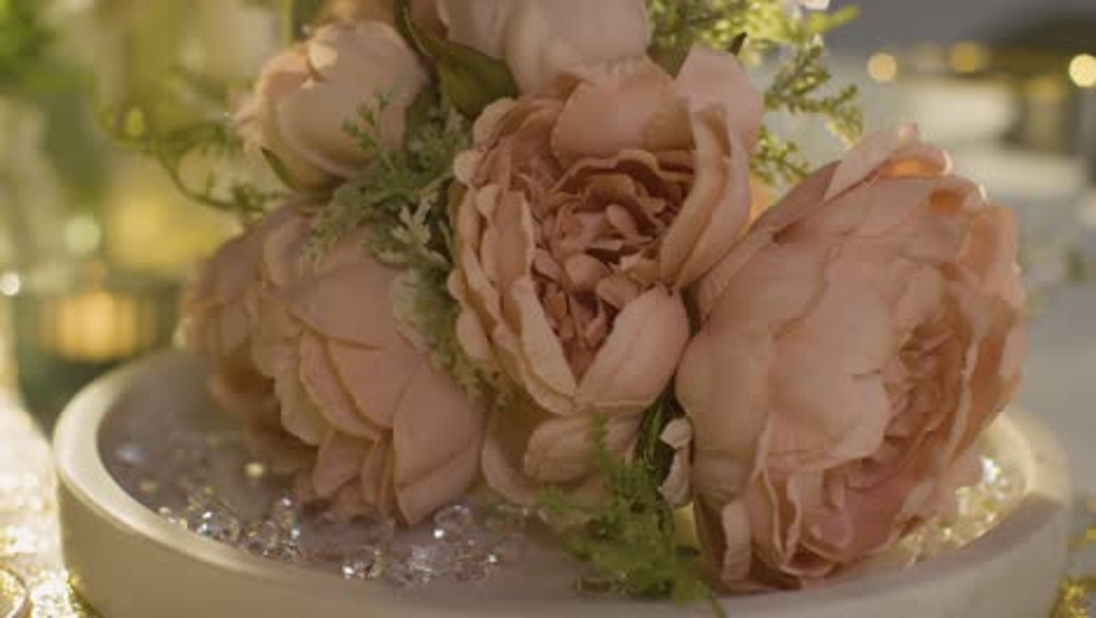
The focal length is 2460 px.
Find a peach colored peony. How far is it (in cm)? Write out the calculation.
Location: (851, 364)
Opposite edges: (738, 588), (944, 158)
Apparent size = sqrt((944 - 738)**2 + (588 - 158)**2) = 477 px
True size ~ 10.3 cm
Distance = focal length * true size / apparent size = 2460 * 10.3 / 477 = 53.1 cm
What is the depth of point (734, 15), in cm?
59.6
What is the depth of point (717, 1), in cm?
59.5
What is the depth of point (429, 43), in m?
0.562
